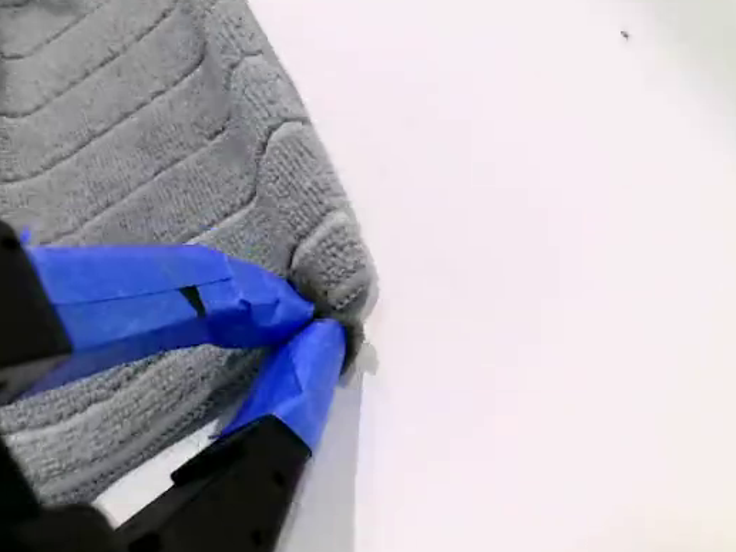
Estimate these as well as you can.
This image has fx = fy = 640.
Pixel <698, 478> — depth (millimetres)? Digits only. 121
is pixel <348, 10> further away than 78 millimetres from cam yes
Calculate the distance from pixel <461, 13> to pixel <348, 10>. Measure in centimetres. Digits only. 3.4
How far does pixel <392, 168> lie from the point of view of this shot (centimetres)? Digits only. 16.1
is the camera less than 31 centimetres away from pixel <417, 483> yes
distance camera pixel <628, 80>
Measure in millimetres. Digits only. 145
